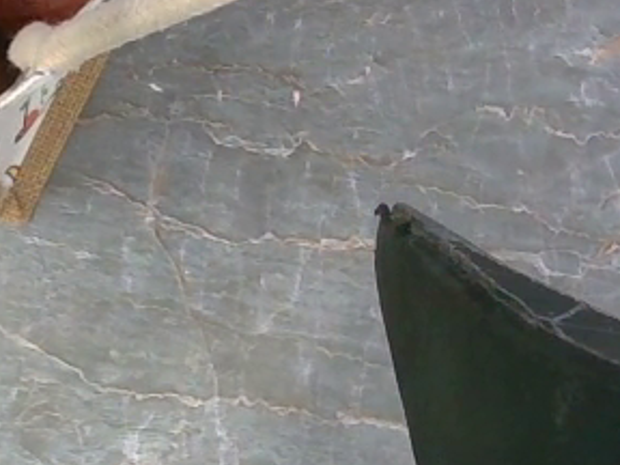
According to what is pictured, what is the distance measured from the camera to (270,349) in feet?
1.165

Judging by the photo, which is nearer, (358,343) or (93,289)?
(93,289)

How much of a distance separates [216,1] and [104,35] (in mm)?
29

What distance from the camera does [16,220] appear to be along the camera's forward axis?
315 mm

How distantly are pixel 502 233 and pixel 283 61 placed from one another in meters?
0.118

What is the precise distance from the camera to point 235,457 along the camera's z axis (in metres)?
0.353

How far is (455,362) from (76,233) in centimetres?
24.8

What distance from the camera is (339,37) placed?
35.9 cm

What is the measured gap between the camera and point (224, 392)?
351 mm

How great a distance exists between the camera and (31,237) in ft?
1.091

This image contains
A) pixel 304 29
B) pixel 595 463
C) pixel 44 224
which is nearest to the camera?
pixel 595 463

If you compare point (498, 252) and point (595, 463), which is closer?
point (595, 463)

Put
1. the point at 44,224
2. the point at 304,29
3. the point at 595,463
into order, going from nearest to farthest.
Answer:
the point at 595,463, the point at 44,224, the point at 304,29

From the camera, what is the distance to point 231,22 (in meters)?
0.349

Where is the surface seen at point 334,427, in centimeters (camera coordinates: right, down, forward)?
(0.9, 7.9, 36.2)

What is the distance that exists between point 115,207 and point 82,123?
1.47 inches

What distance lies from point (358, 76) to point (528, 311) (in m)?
0.269

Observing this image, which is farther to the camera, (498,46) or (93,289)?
(498,46)

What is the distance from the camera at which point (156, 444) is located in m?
0.346

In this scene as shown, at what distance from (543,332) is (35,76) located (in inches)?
5.32

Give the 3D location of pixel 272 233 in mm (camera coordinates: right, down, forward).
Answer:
(-16, 0, 354)

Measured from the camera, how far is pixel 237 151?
35.1cm

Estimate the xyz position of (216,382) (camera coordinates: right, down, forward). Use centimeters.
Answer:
(-3.9, 6.1, 35.1)
